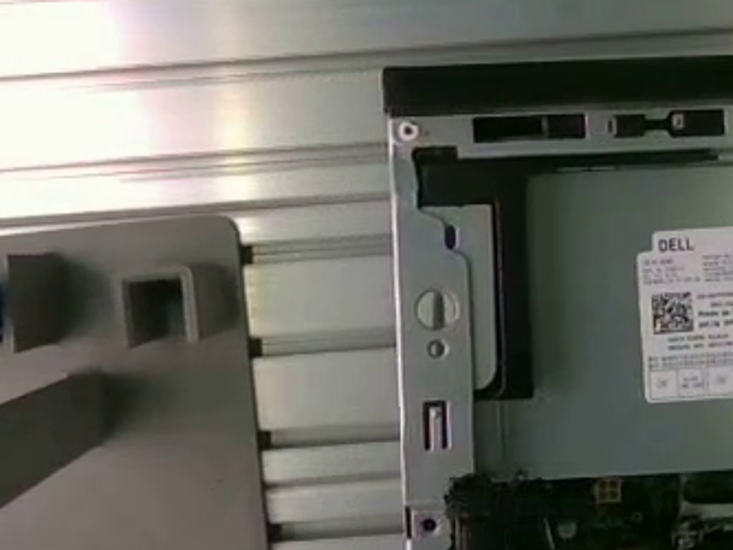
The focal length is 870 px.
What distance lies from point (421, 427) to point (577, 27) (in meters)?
0.225

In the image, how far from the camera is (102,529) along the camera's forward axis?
37.9 centimetres

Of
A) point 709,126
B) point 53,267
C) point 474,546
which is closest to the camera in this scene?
point 474,546

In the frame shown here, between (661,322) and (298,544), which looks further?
(298,544)

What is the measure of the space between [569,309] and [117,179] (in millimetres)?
230

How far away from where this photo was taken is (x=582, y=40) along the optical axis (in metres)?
0.359

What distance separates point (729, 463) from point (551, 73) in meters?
0.106

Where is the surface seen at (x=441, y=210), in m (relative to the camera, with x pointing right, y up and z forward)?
(0.017, 0.015, 0.200)

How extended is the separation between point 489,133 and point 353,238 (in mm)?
173

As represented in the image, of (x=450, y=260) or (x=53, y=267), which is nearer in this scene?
(x=450, y=260)

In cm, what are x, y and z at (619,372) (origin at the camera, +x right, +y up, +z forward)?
(6.2, -2.4, 21.2)

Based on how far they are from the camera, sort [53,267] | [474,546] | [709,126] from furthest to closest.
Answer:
[53,267]
[709,126]
[474,546]

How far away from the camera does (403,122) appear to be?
20.3 centimetres

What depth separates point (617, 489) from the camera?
0.346 meters

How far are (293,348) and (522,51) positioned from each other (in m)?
0.159

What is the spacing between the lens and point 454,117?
0.202 metres

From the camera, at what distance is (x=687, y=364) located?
21.1 cm

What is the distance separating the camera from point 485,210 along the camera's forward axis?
200 millimetres

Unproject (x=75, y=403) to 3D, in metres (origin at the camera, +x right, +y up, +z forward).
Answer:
(-0.112, -0.049, 0.351)

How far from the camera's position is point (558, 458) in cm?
21.4

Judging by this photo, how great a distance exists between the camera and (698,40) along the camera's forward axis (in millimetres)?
356

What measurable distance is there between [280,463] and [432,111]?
217 millimetres

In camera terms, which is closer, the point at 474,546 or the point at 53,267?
the point at 474,546
